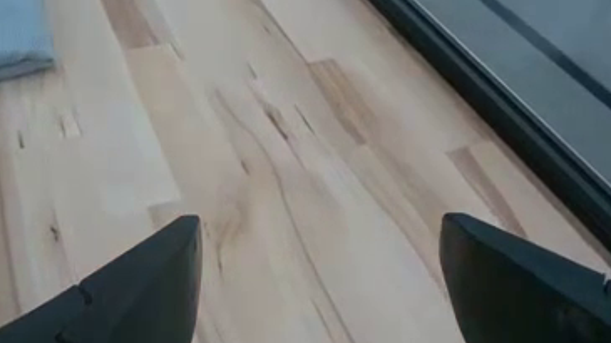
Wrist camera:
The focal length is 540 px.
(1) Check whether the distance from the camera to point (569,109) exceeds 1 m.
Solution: Yes
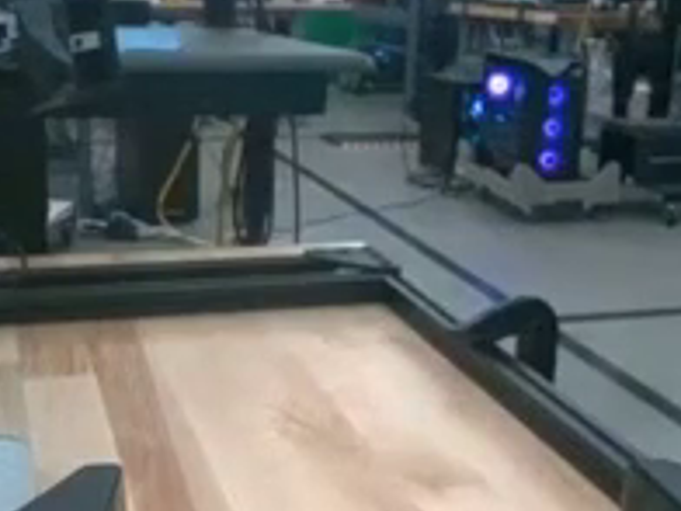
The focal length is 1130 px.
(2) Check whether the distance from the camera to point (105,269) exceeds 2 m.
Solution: No
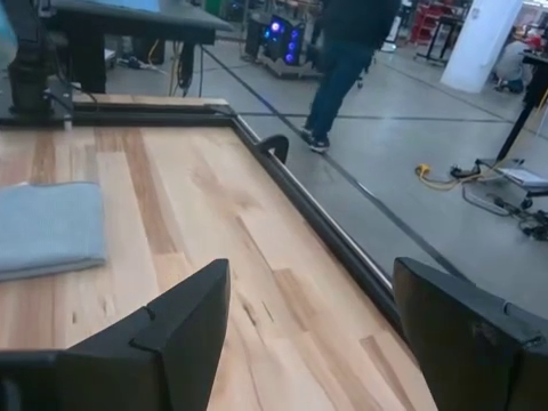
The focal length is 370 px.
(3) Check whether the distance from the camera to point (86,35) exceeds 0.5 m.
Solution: Yes
